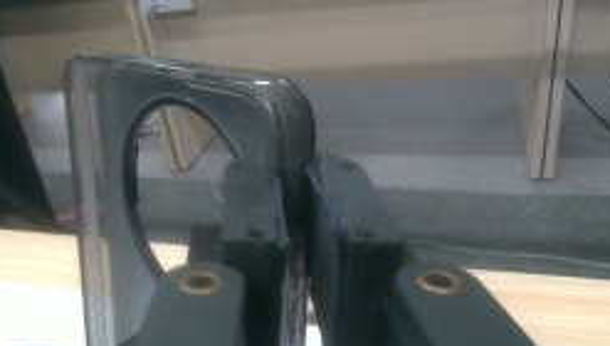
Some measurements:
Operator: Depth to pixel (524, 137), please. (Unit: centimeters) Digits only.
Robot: 194.0
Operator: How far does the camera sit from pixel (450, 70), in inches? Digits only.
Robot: 63.5
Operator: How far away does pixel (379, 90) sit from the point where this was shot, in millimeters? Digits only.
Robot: 2465
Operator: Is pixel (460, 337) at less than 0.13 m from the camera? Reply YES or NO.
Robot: YES
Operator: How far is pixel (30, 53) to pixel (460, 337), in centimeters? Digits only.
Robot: 215.4
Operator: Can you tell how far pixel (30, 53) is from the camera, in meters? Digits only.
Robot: 1.887
